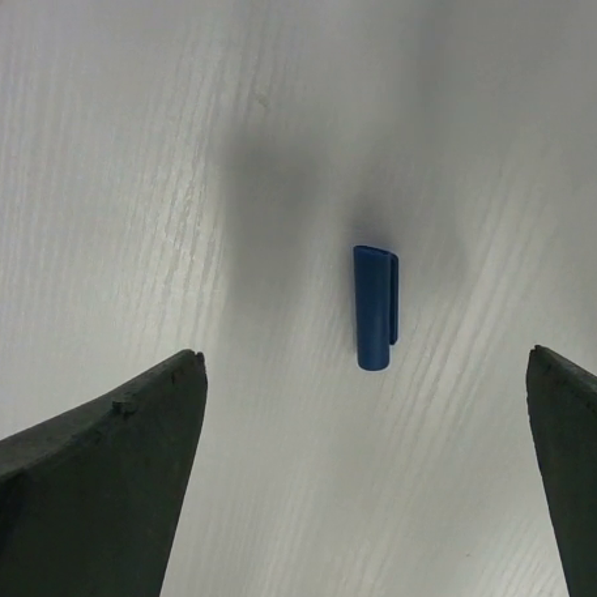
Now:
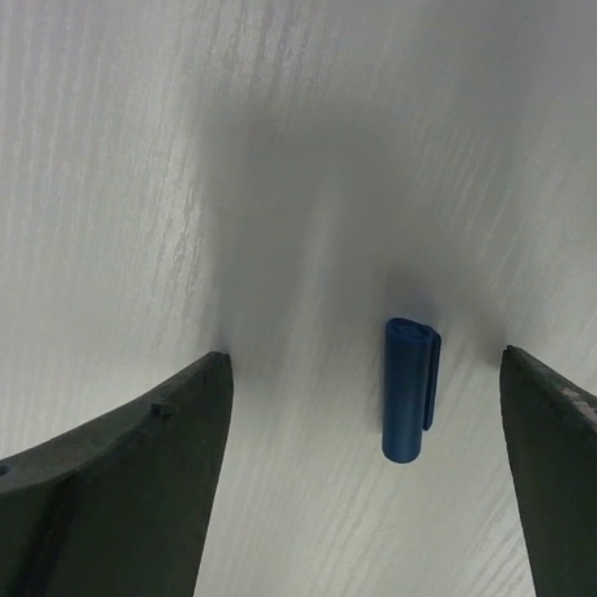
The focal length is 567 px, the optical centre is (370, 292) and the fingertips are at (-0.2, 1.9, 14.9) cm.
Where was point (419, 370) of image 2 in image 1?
[384, 288]
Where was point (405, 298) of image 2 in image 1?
[367, 229]
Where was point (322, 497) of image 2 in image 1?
[307, 408]
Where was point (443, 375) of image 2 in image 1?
[405, 294]
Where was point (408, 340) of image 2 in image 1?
[371, 258]
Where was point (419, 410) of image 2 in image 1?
[385, 321]
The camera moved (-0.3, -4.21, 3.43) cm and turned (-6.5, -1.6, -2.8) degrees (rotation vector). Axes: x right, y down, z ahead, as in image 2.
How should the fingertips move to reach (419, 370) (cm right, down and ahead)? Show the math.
Same point in image 1: (384, 288)
Lens distortion: small
Without the rotation = (384, 288) rotated by (6.5, 1.6, 2.8) degrees = (402, 224)
Disparity in y = 224 - 370 = -146 px
Pixels from centre = 224 - 292 = -68 px
Depth = (focal length × move down - pixels from centre × move ahead) / disparity = (567 × (-4.21) - (-68) × 3.43) / (-146) = (-2387.07 - (-233.24)) / (-146) = -2153.83 / (-146) = 14.8 cm
Right of the camera = (x - centre x) × depth / focal length = (419 - 370) × 14.8 / 567 = 1.3 cm
Down from the camera = (y - centre y) × depth / focal length = (370 - 292) × 14.8 / 567 = 2.0 cm
Offset = (right, down, depth) - fingertips = (1.3, 2.0, 14.8) - (-0.2, 1.9, 14.9) = (1.5, 0.1, -0.1) cm
Would closing now pinch that exact spot? yes
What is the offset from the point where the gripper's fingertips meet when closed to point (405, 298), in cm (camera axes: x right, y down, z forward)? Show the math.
Same point in image 1: (367, 229)
Lens distortion: small
Without the rotation = (367, 229) rotated by (6.5, 1.6, 2.8) degrees = (388, 163)
Disparity in y = 163 - 298 = -135 px
Pixels from centre = 163 - 292 = -129 px
Depth = (focal length × move down - pixels from centre × move ahead) / disparity = (567 × (-4.21) - (-129) × 3.43) / (-135) = (-2387.07 - (-442.47)) / (-135) = -1944.6 / (-135) = 14.4 cm
Right of the camera = (x - centre x) × depth / focal length = (405 - 370) × 14.4 / 567 = 0.9 cm
Down from the camera = (y - centre y) × depth / focal length = (298 - 292) × 14.4 / 567 = 0.2 cm
Offset = (right, down, depth) - fingertips = (0.9, 0.2, 14.4) - (-0.2, 1.9, 14.9) = (1.1, -1.7, -0.5) cm
Would closing now pinch that exact spot? maybe
